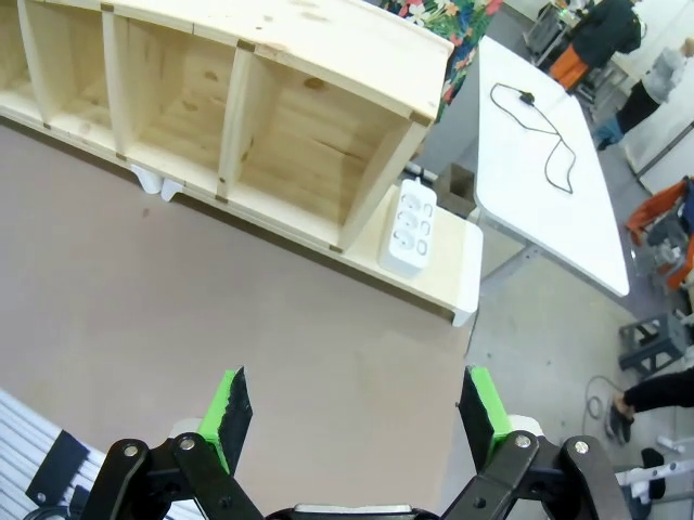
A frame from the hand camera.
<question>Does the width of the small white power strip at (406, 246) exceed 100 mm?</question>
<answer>Nope</answer>
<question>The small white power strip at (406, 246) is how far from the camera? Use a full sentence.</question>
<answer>The estimated depth of the small white power strip at (406, 246) from the camera is 60.2 cm.</answer>
